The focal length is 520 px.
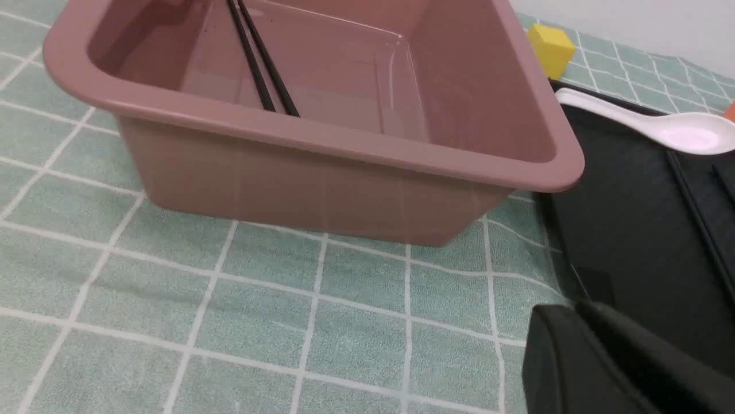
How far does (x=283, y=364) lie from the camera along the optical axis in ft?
0.73

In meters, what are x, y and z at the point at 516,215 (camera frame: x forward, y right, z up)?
(0.342, 0.097, -0.002)

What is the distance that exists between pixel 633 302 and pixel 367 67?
255 mm

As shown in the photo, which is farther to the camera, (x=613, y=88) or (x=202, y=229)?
(x=613, y=88)

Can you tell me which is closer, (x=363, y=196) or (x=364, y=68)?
(x=363, y=196)

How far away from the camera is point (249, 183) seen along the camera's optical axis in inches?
9.31

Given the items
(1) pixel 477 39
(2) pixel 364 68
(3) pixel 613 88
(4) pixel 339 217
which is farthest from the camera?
(3) pixel 613 88

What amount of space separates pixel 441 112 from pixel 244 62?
144mm

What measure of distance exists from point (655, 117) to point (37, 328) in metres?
0.48

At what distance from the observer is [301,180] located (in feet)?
0.77

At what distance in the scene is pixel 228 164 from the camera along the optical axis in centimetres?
22.3

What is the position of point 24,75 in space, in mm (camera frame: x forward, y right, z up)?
(294, -195, 78)

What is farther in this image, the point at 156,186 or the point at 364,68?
the point at 364,68

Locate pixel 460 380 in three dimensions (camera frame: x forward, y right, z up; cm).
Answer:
(24.5, 4.3, -7.9)

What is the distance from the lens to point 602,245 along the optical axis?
1.130 feet

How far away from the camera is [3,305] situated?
20.5cm

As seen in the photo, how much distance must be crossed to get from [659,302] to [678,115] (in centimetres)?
22.3

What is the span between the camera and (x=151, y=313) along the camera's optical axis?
22.2 cm

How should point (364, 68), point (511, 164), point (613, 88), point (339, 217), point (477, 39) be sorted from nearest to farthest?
point (511, 164) → point (339, 217) → point (477, 39) → point (364, 68) → point (613, 88)

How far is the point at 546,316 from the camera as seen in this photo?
4.25 inches

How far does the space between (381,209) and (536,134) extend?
0.09 metres

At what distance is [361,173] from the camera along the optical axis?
0.23 m

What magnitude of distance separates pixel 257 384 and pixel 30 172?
0.15 meters
